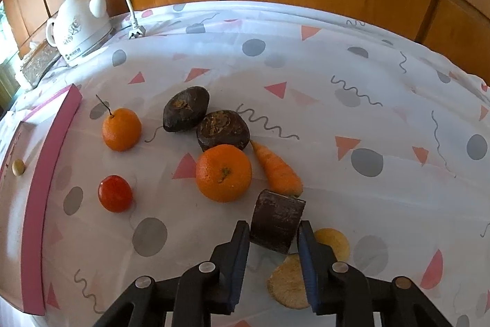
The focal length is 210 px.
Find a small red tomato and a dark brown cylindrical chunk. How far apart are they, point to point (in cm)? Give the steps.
Small red tomato: pixel (114, 194), depth ≈ 12.7 cm
Dark brown cylindrical chunk: pixel (277, 221), depth ≈ 11.7 cm
Gap in the image plane ≈ 12.1 cm
Depth gap = 12.7 − 11.7 = 1.0 cm
Distance = √(gap in the image plane² + depth gap²) = √(12.1² + 1.0²) = 12.1 cm
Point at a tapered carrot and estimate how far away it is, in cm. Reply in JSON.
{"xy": [277, 170], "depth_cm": 15.0}
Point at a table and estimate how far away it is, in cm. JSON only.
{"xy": [346, 121], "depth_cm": 19.7}
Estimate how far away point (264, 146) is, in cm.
16.9
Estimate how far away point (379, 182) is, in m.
0.163
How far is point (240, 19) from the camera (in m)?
0.235
